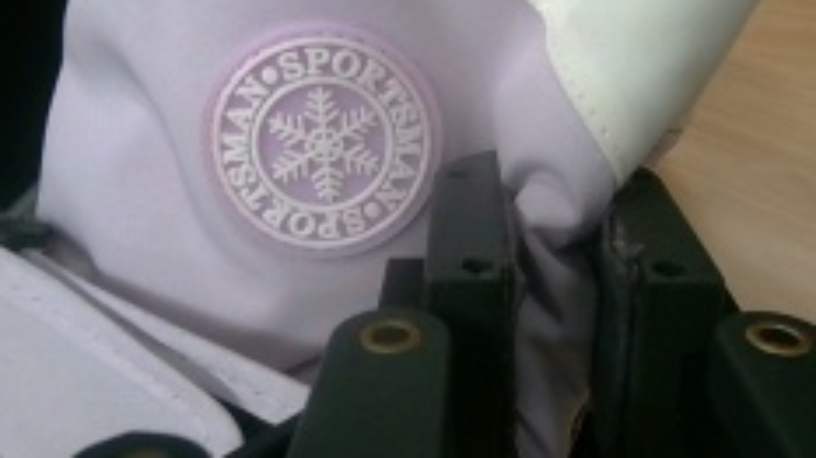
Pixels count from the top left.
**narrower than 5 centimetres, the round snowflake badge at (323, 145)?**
Yep.

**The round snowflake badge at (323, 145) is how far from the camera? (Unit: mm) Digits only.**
87

